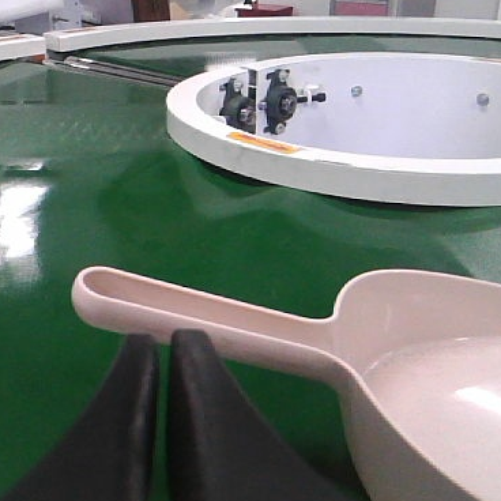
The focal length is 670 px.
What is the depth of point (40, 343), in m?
0.420
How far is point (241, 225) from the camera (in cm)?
58.2
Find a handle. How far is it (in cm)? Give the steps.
Location: (117, 300)
Edge pixels: (72, 290), (327, 350)
Size in pixels = √((327 - 72)² + (350 - 290)²) = 262 px
True size ≈ 11.9 cm
Distance from the camera = focal length × true size / size in pixels = 670 × 11.9 / 262 = 30.4 cm
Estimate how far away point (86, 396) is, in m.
0.372
